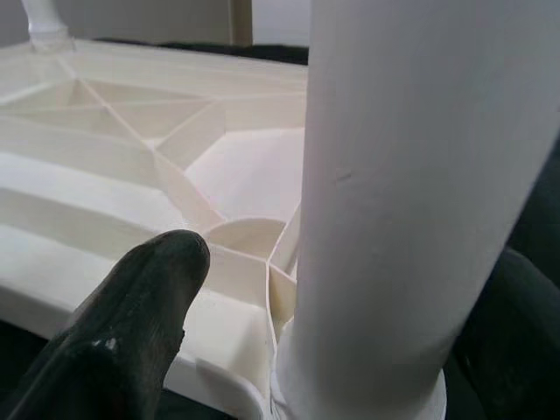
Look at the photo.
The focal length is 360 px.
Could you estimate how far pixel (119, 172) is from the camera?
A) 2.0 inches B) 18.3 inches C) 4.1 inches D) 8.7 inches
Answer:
D)
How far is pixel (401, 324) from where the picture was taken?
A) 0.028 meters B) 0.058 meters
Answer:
B)
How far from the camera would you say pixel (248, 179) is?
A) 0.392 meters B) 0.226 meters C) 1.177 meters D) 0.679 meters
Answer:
B)
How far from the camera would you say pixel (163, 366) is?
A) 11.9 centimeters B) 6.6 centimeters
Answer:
B)
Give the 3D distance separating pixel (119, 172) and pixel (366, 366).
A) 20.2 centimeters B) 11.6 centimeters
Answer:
A)
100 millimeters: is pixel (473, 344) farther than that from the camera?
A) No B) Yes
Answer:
A)
